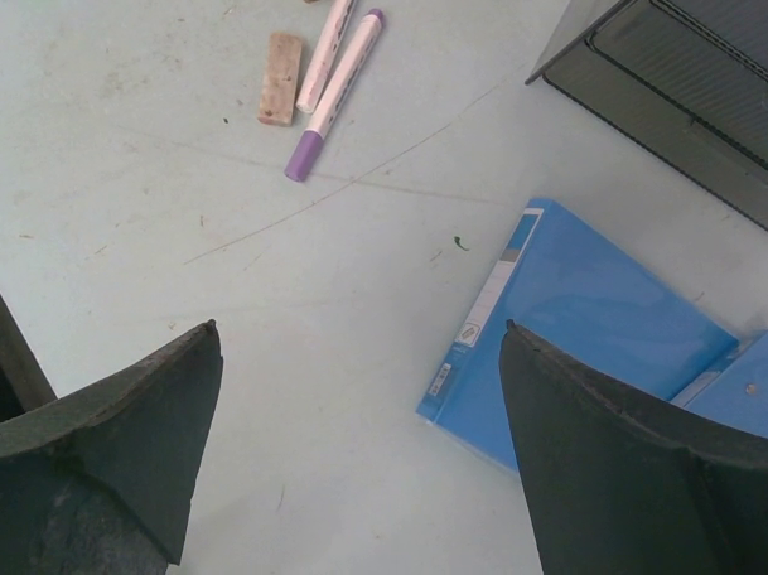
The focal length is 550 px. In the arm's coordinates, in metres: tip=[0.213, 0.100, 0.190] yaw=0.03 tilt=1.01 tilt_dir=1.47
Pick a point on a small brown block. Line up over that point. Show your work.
Small brown block: at (280, 77)
Going straight down, the gripper lands at: (298, 330)
Error right in the picture: about -0.015 m
Error up in the picture: about 0.150 m
Picture right, in the arm's axes = (cos(yaw), sin(yaw)) = (cos(0.03), sin(0.03)) = (1.000, 0.030)
Picture up, in the arm's axes = (-sin(yaw), cos(yaw)) = (-0.030, 1.000)
Move = error right * picture right + error up * picture up = -0.015 * (1.000, 0.030) + 0.150 * (-0.030, 1.000) = (-0.019, 0.150) m
New position = tip + move = (0.213, 0.100) + (-0.019, 0.150) = (0.194, 0.250) m
Distance to move = sqrt((-0.019)^2 + 0.150^2) = 0.151 m
Lined up to begin with (within 0.02 m)? 0.151 >= 0.02, so no
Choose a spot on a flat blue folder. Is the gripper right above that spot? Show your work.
Flat blue folder: at (571, 322)
Going straight down, the gripper lands at: (298, 330)
Error right in the picture: about 0.173 m
Error up in the picture: about 0.005 m
Picture right, in the arm's axes = (cos(yaw), sin(yaw)) = (cos(0.03), sin(0.03)) = (1.000, 0.030)
Picture up, in the arm's axes = (-sin(yaw), cos(yaw)) = (-0.030, 1.000)
Move = error right * picture right + error up * picture up = 0.173 * (1.000, 0.030) + 0.005 * (-0.030, 1.000) = (0.173, 0.010) m
New position = tip + move = (0.213, 0.100) + (0.173, 0.010) = (0.386, 0.110) m
Distance to move = sqrt(0.173^2 + 0.010^2) = 0.173 m
Lined up (within 0.02 m)? 0.173 >= 0.02, so no
